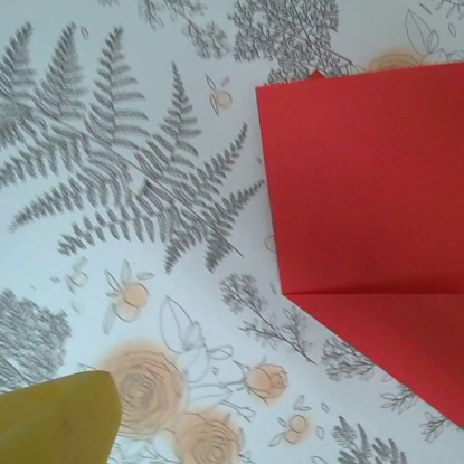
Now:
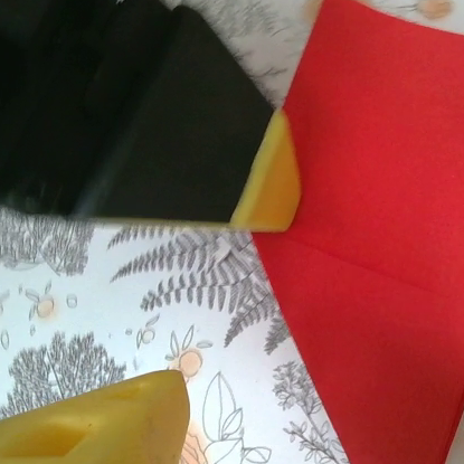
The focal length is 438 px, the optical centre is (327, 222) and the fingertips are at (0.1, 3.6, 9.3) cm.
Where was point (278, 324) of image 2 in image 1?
[215, 246]
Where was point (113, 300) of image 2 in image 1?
[22, 251]
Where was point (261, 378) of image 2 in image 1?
[209, 293]
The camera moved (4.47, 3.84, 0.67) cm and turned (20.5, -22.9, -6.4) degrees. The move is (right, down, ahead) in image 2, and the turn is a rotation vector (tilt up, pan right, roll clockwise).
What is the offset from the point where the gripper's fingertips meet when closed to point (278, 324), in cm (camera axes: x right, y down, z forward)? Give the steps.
Match in image 1: (215, 246)
Lens distortion: small
With the camera's turn undone = (215, 246) rotated by (-20.5, 22.9, 6.4) degrees = (381, 409)
Disparity in x = 381 - 278 = 103 px
Pixels from centre = 381 - 327 = 54 px
Depth = (focal length × move right - pixels from centre × move ahead) / disparity = (438 × 4.47 - 54 × 0.67) / 103 = (1957.86 - 36.18) / 103 = 1921.68 / 103 = 18.7 cm
Right of the camera = (x - centre x) × depth / focal length = (278 - 327) × 18.7 / 438 = -2.1 cm
Down from the camera = (y - centre y) × depth / focal length = (324 - 222) × 18.7 / 438 = 4.4 cm
Offset = (right, down, depth) - fingertips = (-2.1, 4.4, 18.7) - (0.1, 3.6, 9.3) = (-2.2, 0.8, 9.4) cm
Is that point where the fingertips would close? no
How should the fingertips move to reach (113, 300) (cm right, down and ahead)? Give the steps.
Match in image 1: (22, 251)
Lens distortion: small
With the camera's turn undone = (22, 251) rotated by (-20.5, 22.9, 6.4) degrees = (214, 378)
Disparity in x = 214 - 113 = 101 px
Pixels from centre = 214 - 327 = -113 px
Depth = (focal length × move right - pixels from centre × move ahead) / disparity = (438 × 4.47 - (-113) × 0.67) / 101 = (1957.86 - (-75.71)) / 101 = 2033.57 / 101 = 20.1 cm
Right of the camera = (x - centre x) × depth / focal length = (113 - 327) × 20.1 / 438 = -9.8 cm
Down from the camera = (y - centre y) × depth / focal length = (300 - 222) × 20.1 / 438 = 3.6 cm
Offset = (right, down, depth) - fingertips = (-9.8, 3.6, 20.1) - (0.1, 3.6, 9.3) = (-9.9, 0.0, 10.8) cm
Is that point where the fingertips would close? no
